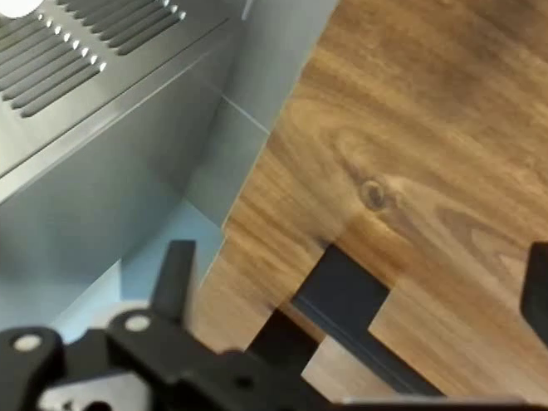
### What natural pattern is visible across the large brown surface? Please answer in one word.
Woodgrain

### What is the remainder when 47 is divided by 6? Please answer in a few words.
The remainder is 5.

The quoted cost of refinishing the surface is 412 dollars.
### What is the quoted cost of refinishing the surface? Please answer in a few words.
412 dollars

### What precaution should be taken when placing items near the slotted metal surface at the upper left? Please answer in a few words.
Keep the slots unobstructed.

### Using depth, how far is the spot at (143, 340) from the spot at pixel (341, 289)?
about 8.1in

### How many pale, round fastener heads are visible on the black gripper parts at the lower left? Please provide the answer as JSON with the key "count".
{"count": 2}

